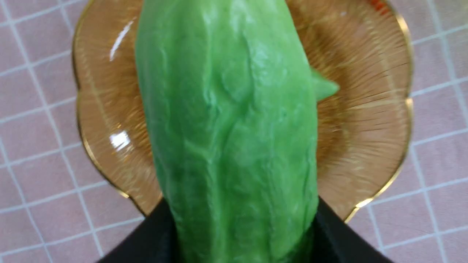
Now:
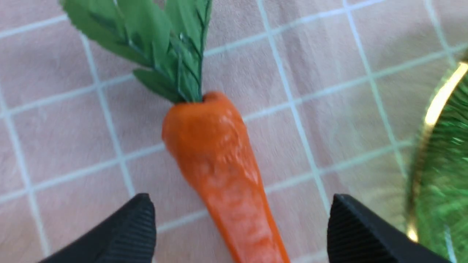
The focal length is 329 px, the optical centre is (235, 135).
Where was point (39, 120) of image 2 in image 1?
out of view
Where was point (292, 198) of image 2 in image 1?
out of view
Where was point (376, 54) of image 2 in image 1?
out of view
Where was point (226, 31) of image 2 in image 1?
out of view
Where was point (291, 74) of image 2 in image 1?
out of view
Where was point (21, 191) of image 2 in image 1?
out of view
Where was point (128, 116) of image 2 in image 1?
out of view
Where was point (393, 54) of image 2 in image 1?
out of view
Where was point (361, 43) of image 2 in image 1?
out of view
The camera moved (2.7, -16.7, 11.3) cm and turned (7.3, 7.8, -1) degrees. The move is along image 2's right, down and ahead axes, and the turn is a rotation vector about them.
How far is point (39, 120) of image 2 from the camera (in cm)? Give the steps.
Match in image 1: out of view, so can't triangulate
Depth ~ 18.7 cm
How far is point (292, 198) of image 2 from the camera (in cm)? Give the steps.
Match in image 1: out of view, so can't triangulate
Depth ~ 20.3 cm
